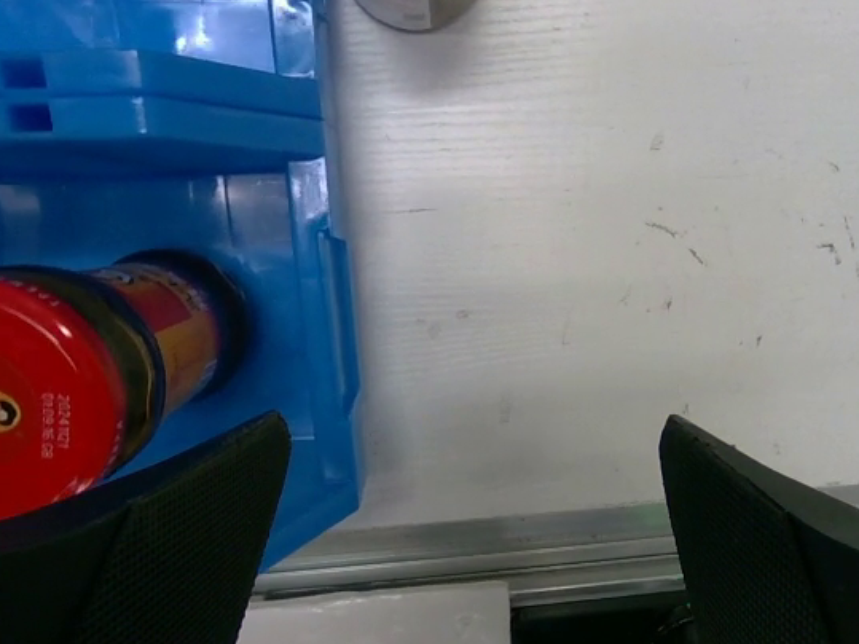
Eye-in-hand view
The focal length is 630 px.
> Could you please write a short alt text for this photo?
Red-lidded jar in a blue bin, seen past gripper fingers
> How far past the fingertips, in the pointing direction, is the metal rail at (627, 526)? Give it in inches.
2.4 in from the fingertips.
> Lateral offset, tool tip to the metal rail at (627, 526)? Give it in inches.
Best guess: 2.9 in to the right.
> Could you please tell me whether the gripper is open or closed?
It is open.
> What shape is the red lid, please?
Round, like a disc
